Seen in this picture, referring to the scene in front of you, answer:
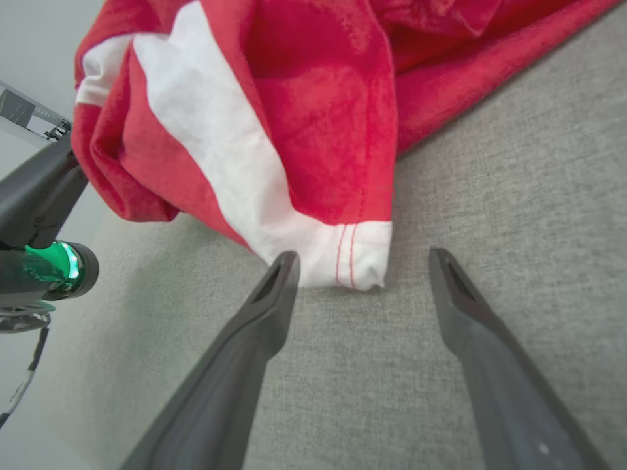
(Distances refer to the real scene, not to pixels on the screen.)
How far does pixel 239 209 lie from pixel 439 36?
92mm

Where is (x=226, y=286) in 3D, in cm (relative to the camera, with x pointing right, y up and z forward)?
(-4.5, -2.8, 17.7)

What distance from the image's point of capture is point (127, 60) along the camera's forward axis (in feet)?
0.484

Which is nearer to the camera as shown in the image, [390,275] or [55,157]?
[390,275]

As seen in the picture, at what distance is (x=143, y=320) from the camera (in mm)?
240

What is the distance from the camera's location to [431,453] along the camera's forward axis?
81 mm

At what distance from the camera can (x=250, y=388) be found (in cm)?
7.2

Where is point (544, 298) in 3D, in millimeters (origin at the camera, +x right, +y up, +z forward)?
(57, -16, 74)

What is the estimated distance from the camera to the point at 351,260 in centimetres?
10.4

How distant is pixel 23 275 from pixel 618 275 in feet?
0.810

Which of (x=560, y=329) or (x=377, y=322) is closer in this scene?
(x=560, y=329)

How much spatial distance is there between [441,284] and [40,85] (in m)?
1.303

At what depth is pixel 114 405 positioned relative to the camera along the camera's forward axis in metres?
0.233

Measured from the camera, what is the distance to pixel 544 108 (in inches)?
3.54

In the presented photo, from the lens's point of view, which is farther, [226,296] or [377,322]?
[226,296]

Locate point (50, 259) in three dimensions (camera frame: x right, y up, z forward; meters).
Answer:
(-0.154, -0.014, 0.204)

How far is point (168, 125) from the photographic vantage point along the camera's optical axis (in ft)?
0.416

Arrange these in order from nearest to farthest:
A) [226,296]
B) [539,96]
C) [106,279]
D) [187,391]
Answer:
[187,391] → [539,96] → [226,296] → [106,279]

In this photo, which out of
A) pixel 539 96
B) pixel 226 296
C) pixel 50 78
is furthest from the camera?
pixel 50 78

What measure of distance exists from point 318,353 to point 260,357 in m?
0.045

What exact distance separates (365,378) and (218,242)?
12.9 cm

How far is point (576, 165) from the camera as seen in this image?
0.257 feet

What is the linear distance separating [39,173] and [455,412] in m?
0.218
